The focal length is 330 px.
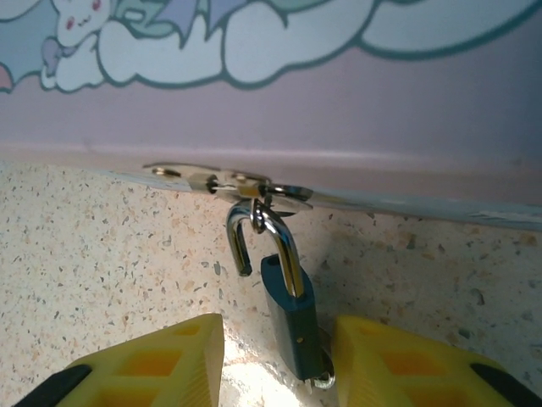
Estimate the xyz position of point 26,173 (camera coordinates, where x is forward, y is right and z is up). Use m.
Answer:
(0.189, -0.141, 0.019)

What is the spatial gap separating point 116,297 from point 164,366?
0.281ft

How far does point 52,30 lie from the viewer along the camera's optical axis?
2.35 inches

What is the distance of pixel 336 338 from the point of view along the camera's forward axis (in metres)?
0.087

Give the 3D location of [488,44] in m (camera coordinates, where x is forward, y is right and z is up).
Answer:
(0.029, 0.019, 0.014)

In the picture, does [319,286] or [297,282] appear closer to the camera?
[297,282]

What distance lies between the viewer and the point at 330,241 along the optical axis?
10.8 centimetres

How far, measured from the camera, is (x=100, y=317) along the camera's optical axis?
14.8 centimetres

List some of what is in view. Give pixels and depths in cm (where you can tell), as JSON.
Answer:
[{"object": "padlock", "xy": [292, 318], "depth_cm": 7.6}, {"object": "pale blue cartoon tin", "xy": [279, 93], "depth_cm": 3.7}, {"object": "key", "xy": [322, 379]}]

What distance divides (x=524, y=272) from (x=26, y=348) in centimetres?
21.5

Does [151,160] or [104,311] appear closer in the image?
[151,160]

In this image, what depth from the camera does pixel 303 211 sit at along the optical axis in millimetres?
113

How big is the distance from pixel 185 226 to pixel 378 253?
7.5 cm

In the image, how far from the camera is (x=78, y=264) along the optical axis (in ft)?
0.523

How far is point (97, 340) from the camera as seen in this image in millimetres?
147

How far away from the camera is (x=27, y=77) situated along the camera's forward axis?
0.202 feet

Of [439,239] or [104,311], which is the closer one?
[439,239]

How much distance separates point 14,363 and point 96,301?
0.067 metres
